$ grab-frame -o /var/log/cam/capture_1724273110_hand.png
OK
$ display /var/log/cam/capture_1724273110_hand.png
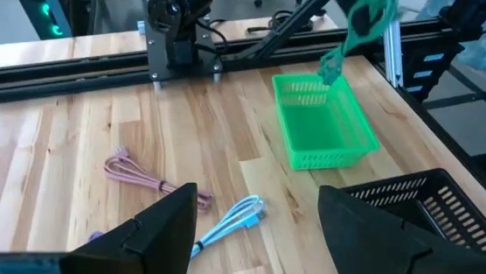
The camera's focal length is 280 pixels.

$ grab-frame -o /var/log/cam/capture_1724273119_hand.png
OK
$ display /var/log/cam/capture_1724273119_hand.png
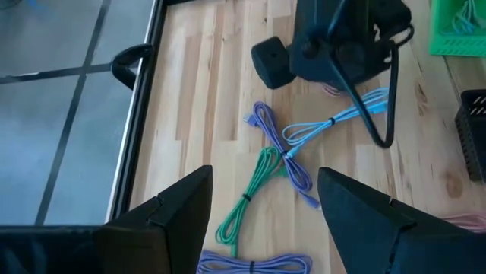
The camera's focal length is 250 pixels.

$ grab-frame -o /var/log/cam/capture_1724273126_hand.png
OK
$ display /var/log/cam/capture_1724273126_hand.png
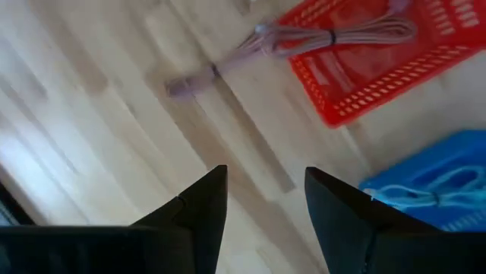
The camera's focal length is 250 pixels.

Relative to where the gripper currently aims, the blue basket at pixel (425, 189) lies 17.3 centimeters right and 7.7 centimeters down.
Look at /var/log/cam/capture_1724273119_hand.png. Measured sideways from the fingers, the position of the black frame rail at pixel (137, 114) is 22.0 centimeters left.
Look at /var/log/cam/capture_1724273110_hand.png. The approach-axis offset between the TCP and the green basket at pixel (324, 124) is 34.7 centimeters.
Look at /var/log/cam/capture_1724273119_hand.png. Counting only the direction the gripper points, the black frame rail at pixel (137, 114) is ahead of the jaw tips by 36.5 centimeters.
